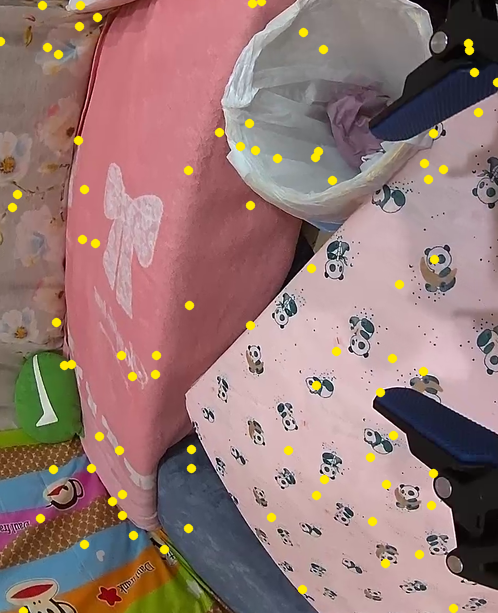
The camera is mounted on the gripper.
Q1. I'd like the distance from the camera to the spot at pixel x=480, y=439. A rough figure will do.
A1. 3 inches

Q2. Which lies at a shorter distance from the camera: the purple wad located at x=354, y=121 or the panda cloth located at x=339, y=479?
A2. the panda cloth

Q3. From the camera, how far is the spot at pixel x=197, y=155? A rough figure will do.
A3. 14 inches

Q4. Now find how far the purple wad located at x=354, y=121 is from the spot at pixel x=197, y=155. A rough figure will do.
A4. 9 inches

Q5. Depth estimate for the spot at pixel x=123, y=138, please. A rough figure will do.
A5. 20 inches

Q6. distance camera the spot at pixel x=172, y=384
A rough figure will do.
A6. 21 inches

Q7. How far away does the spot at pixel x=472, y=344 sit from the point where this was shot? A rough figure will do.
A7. 8 inches

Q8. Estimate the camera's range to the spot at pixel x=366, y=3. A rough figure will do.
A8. 8 inches

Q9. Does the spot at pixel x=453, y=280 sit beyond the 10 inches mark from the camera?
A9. nope

